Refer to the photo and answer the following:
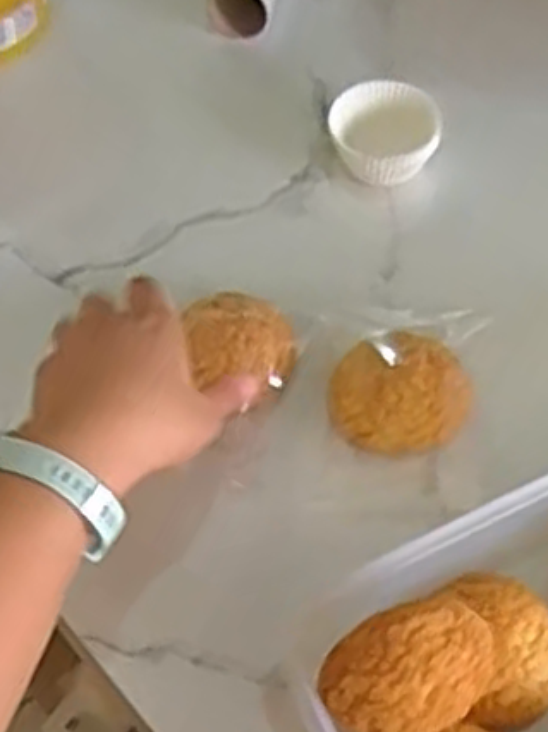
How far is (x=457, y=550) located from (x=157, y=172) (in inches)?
13.66

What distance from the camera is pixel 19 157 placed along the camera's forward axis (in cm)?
73.8

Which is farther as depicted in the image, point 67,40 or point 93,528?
point 67,40

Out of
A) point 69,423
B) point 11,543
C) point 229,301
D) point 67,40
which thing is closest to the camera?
point 11,543

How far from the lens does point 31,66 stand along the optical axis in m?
0.778

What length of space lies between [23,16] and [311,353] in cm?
31.6

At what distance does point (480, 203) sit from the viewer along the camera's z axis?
2.310ft

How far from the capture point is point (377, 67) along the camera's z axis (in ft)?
2.530

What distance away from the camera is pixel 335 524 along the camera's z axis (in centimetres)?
56.5

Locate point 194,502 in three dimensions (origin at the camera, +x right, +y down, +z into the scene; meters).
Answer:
(-0.041, 0.070, 0.576)

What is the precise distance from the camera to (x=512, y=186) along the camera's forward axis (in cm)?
71.0

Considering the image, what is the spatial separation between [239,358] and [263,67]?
0.258 meters

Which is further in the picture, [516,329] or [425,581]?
[516,329]

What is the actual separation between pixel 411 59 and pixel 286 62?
0.081 metres

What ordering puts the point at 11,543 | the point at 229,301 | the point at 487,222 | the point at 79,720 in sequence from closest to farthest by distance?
1. the point at 11,543
2. the point at 229,301
3. the point at 487,222
4. the point at 79,720

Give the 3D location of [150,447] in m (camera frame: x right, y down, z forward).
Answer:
(-0.050, 0.034, 0.459)

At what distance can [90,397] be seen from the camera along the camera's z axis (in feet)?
1.522

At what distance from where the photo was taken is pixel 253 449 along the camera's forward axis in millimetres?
584

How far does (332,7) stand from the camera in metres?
0.793

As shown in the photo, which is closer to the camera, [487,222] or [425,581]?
[425,581]

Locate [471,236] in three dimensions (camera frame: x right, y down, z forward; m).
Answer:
(0.117, -0.074, 0.693)

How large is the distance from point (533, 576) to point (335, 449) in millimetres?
118

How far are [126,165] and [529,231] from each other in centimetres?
25.3
